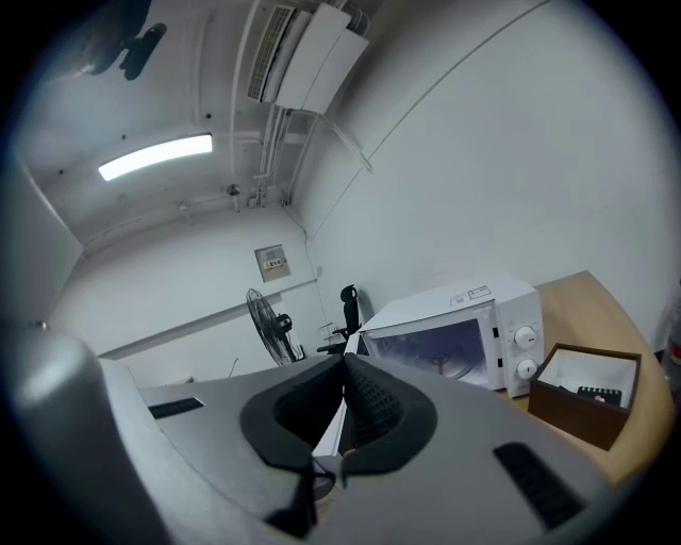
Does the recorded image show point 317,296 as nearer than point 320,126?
No

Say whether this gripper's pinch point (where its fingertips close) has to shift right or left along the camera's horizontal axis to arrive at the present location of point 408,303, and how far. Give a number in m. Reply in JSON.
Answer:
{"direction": "right", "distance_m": 0.233}

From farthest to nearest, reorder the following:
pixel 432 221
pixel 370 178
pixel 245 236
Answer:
pixel 245 236 > pixel 370 178 > pixel 432 221

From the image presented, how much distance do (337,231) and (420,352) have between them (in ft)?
6.02

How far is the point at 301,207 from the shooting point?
110.48 inches

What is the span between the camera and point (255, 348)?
229.9cm

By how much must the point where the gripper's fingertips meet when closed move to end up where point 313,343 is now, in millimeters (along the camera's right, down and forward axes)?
(-532, 1163, 2589)

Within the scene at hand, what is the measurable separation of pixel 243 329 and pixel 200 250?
4.872ft

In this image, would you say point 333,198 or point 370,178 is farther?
point 333,198

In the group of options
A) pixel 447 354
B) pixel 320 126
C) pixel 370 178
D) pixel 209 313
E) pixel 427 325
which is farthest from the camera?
pixel 209 313

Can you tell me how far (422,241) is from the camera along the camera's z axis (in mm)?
1205

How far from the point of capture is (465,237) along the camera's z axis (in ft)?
3.05

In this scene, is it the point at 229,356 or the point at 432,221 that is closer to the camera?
the point at 432,221

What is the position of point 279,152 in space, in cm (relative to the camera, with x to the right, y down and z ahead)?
(-91.9, -172.0, 190.0)

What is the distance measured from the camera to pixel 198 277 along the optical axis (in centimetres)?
207.3

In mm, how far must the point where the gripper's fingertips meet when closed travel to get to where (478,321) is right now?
345

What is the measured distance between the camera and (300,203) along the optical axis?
9.184 ft

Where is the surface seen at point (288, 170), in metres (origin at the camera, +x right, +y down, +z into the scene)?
(-0.948, -1.771, 2.437)

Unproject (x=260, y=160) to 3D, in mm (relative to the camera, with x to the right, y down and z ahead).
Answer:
(-1291, -1751, 2035)

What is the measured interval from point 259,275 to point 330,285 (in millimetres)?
1216

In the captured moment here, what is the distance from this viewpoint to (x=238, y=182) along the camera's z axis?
2164 mm

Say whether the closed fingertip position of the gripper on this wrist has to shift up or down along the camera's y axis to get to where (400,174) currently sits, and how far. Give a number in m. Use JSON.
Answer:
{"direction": "up", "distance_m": 0.877}

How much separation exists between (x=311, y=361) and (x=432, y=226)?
1.29 meters

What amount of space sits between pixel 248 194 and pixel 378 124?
7.752ft

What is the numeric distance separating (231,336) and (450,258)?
2997 mm

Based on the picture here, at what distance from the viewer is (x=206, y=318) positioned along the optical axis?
205.2 centimetres

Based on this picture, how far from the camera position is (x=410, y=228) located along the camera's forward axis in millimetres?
1268
